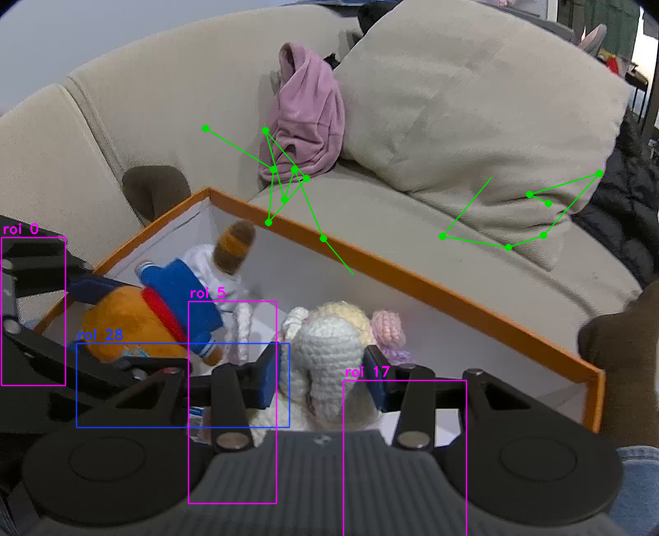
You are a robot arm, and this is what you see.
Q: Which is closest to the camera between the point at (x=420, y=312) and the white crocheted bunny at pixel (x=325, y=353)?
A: the white crocheted bunny at pixel (x=325, y=353)
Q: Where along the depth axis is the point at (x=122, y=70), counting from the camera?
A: about 0.277 meters
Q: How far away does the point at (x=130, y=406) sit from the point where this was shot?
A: about 0.064 meters
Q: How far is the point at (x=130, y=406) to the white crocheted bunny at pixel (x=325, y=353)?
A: about 0.078 meters
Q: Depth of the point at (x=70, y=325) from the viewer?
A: about 0.161 meters
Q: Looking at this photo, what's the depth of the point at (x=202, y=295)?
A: about 0.163 meters
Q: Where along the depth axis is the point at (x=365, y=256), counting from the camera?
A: about 0.169 meters
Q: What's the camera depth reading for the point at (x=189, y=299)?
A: about 0.161 meters
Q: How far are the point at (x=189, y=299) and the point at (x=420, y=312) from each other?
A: about 0.130 meters
